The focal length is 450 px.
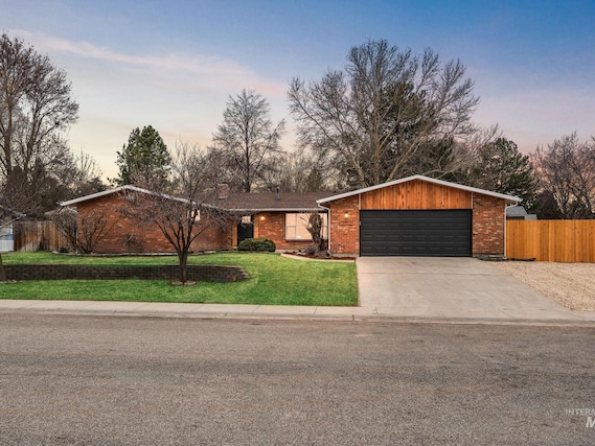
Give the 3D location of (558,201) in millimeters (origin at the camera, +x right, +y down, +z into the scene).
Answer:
(23272, -1957, 39543)

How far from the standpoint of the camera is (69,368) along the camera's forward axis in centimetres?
594

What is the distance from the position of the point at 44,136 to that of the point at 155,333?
29.9 metres

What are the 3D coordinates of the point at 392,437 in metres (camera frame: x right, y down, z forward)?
(0.82, 1.84, 3.84)

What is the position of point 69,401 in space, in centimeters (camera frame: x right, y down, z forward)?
(-233, 183, 465)

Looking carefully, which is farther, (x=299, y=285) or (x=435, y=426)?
(x=299, y=285)

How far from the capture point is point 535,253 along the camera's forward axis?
2007cm

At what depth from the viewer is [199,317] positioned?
33.9ft

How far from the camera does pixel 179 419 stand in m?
4.21

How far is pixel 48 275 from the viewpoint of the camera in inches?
620

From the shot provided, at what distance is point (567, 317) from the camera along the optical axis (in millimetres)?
10083

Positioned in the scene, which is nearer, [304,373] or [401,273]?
[304,373]

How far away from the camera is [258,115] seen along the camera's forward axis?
4521cm

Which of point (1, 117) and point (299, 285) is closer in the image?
point (299, 285)

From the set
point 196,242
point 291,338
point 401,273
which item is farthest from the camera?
point 196,242

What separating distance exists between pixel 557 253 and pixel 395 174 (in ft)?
53.8

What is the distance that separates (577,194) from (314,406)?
3961cm

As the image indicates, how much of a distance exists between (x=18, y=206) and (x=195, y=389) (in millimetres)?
12570

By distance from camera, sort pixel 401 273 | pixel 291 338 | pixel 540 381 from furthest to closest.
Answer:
pixel 401 273 → pixel 291 338 → pixel 540 381

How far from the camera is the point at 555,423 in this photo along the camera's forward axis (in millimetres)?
4117

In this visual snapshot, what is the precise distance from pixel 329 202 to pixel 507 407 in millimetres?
17473

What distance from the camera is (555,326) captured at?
9401mm

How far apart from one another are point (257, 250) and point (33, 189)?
59.2 feet
